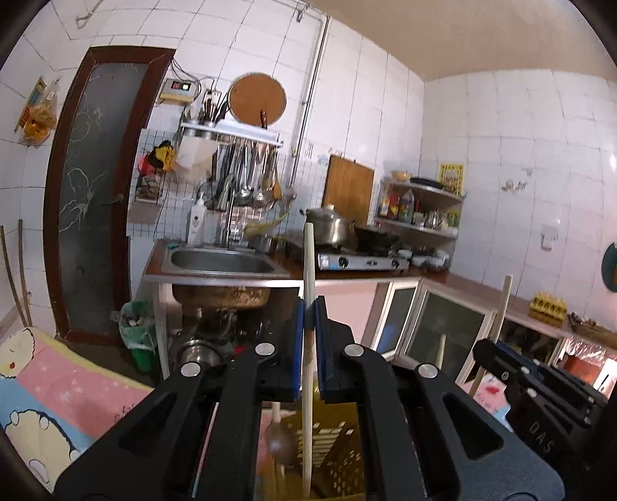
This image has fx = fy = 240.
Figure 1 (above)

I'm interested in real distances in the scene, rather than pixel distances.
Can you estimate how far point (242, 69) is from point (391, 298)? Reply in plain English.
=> Somewhere around 167.2 cm.
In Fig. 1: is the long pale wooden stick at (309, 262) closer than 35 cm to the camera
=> Yep.
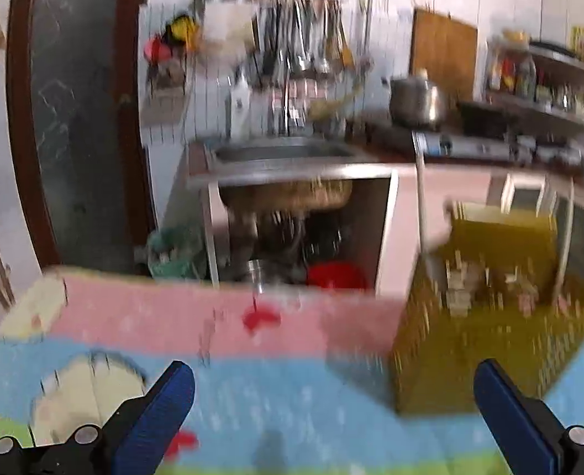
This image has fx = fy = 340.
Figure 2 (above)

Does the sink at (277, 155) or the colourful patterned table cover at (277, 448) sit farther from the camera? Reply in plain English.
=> The more distant is the sink.
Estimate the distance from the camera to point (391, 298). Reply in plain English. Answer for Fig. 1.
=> 133.3 cm.
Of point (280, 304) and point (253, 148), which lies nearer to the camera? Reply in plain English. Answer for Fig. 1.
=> That would be point (280, 304).
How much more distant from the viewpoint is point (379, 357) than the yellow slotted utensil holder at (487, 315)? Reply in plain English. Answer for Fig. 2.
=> 12.5 cm more distance.
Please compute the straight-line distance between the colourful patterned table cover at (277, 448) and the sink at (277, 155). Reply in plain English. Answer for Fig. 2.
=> Around 95.2 cm.
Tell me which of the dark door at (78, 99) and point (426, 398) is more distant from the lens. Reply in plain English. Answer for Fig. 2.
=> The dark door at (78, 99) is the farther one.
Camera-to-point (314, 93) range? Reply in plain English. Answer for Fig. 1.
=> Roughly 140.4 cm from the viewpoint.
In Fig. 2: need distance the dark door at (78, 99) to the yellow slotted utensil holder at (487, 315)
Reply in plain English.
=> approx 153.0 cm
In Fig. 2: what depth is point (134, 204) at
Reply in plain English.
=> I'd say 140.0 cm.
